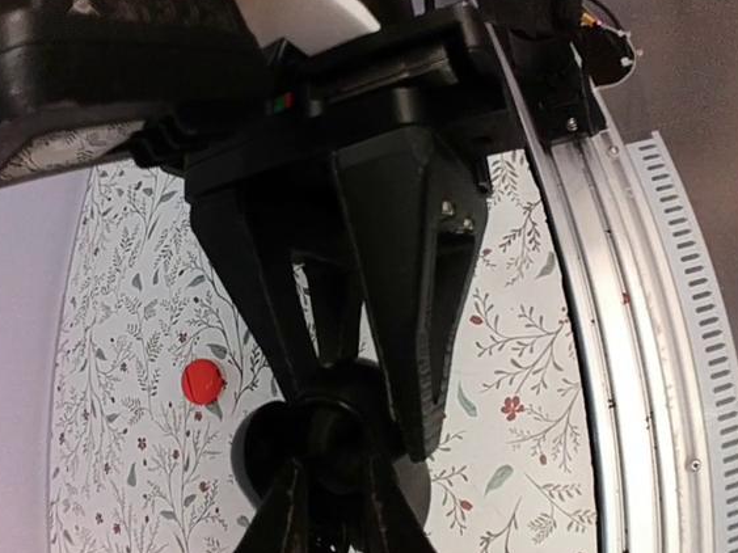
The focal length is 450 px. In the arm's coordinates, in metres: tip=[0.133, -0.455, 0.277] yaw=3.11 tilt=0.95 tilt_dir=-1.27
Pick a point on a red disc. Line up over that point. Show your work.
Red disc: pixel (201, 378)
Spot straight below the gripper: (334, 474)
Error right in the picture: about -0.272 m
Error up in the picture: about 0.071 m
Picture right, in the arm's axes = (cos(yaw), sin(yaw)) = (cos(3.11), sin(3.11)) = (-1.000, 0.032)
Picture up, in the arm's axes = (-sin(yaw), cos(yaw)) = (-0.032, -1.000)
Move = error right * picture right + error up * picture up = -0.272 * (-1.000, 0.032) + 0.071 * (-0.032, -1.000) = (0.270, -0.080) m
Target = tip + move = (0.133, -0.455) + (0.270, -0.080) = (0.403, -0.535) m
Length of the move = sqrt(0.270^2 + (-0.080)^2) = 0.282 m
Already lined up (within 0.02 m)? 0.282 >= 0.02, so no
